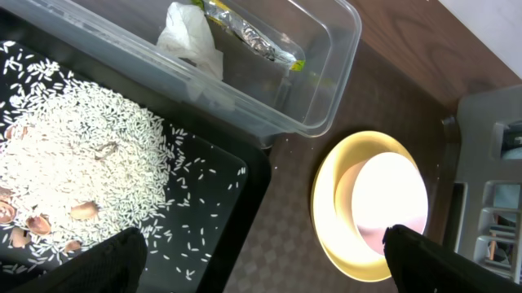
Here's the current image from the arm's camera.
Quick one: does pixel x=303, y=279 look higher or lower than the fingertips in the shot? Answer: In the shot, pixel x=303, y=279 appears lower than the fingertips.
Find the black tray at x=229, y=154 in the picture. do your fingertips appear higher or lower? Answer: The fingertips are lower in the picture.
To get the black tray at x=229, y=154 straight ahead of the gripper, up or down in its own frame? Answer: It's down.
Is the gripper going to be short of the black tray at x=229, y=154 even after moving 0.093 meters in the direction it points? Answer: Yes
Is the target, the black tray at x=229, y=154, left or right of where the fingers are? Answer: My answer: left.
